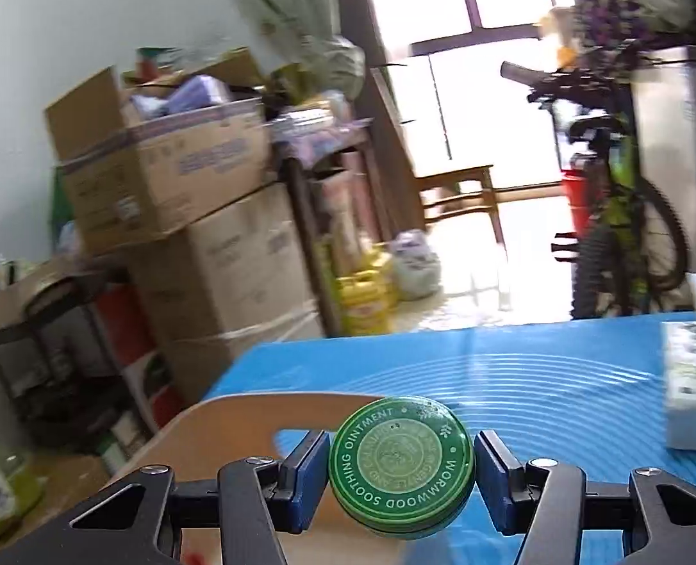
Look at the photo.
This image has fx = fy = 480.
From the lens, the surface at (591, 440) is about 349 mm away.
Of the surface at (388, 483) and the surface at (588, 306), the one farther from the camera is the surface at (588, 306).
The distance separating the surface at (382, 451) and the surface at (388, 483) is roughly 9 mm.
Between the surface at (169, 403) and the surface at (424, 468), the one lying at greater depth is the surface at (169, 403).
The camera sees the surface at (430, 161) at a depth of 3118 mm.
Along the camera's viewing axis, the surface at (382, 451) is 119 mm out.
As the crow flies, the surface at (169, 403) to the surface at (424, 468) is 1253 mm.
